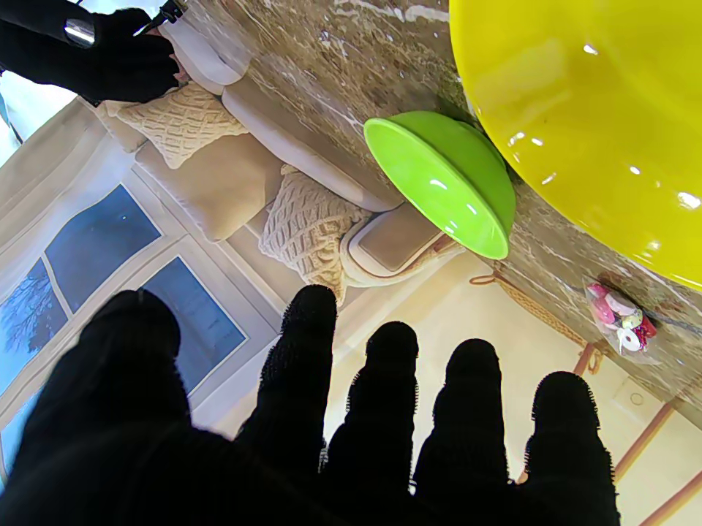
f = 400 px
The spot at (x=442, y=335) lies at roughly 584 millimeters from the camera.
Looking through the camera, the spot at (x=670, y=193) is about 150 millimeters away.
The spot at (x=66, y=178) sits 833 millimeters from the camera.
Looking at the spot at (x=339, y=264) and the spot at (x=228, y=66), what sits nearer the lens is the spot at (x=339, y=264).
From the camera's viewpoint, the closer of the spot at (x=455, y=71) and the spot at (x=96, y=136) is the spot at (x=455, y=71).
